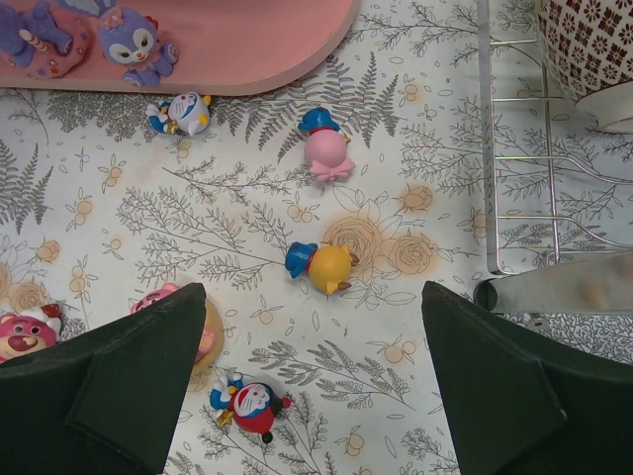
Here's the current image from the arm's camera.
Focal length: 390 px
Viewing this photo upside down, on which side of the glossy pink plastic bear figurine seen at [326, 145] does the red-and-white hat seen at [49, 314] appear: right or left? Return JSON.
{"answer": "right"}
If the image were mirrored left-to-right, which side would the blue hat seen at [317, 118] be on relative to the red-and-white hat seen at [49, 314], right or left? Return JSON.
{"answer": "left"}
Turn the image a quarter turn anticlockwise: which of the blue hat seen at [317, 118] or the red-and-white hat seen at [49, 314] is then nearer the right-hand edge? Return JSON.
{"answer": "the red-and-white hat"}
